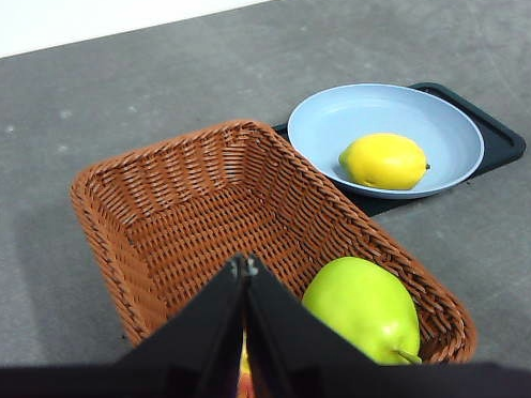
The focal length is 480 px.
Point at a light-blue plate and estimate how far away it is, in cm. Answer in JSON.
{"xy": [439, 120], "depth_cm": 56.2}
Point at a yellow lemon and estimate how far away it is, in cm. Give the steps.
Position in the image: (384, 159)
Edges: (339, 161), (426, 161)
Span in pixels = 426 - 339 = 87 px
Actual span ≈ 8.0 cm
Distance from the camera = focal length × actual span / span in pixels = 480 × 8.0 / 87 = 44.1 cm
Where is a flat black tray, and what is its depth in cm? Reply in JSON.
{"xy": [492, 135], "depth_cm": 56.1}
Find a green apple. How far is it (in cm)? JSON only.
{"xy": [363, 308], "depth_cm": 29.3}
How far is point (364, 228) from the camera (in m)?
0.374
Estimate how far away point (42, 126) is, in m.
0.593
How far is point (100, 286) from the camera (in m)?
0.411
